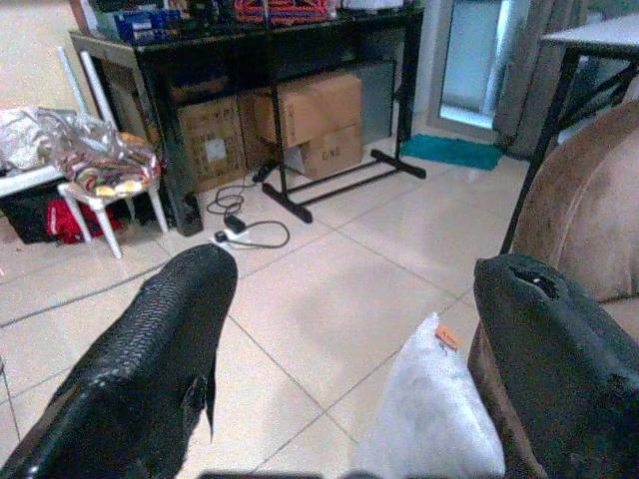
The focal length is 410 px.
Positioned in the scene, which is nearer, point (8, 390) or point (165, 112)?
point (8, 390)

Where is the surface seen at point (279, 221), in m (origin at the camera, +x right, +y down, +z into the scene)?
(-0.189, -0.074, 1.643)

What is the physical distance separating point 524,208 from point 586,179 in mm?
99

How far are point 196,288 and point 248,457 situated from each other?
952 mm

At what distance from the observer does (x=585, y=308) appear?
7.1 centimetres

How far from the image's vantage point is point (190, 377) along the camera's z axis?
69mm

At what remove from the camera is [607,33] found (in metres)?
0.996

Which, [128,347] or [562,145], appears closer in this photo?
[128,347]

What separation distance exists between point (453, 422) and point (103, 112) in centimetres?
156.1

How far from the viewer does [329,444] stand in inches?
35.85

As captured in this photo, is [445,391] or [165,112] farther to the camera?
[165,112]

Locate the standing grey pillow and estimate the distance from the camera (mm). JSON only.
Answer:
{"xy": [429, 418], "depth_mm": 577}

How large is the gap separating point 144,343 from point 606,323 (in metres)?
0.075

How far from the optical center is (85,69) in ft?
4.894

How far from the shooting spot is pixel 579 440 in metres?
0.065

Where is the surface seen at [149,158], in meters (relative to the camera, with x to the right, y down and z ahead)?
(-0.604, -0.278, 1.385)

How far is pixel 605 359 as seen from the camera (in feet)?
0.202

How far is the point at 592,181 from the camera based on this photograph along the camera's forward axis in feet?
2.118
